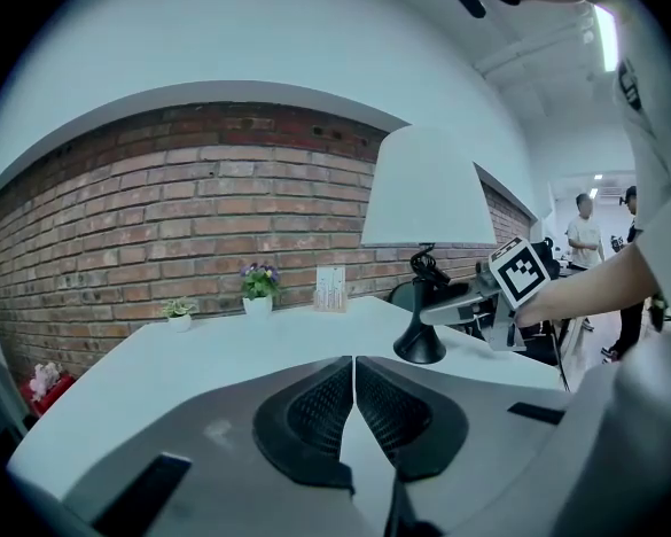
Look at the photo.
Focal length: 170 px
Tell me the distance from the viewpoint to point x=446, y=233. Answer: roughly 0.167 m
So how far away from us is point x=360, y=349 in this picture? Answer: roughly 0.317 m
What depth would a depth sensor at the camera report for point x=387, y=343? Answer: roughly 0.329 m
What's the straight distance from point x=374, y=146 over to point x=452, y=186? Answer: roughly 0.608 m
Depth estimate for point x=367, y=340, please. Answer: roughly 0.349 m
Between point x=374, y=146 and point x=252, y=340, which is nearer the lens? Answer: point x=252, y=340
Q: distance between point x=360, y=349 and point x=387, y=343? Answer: roughly 0.058 m
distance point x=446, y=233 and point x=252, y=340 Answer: roughly 0.414 m
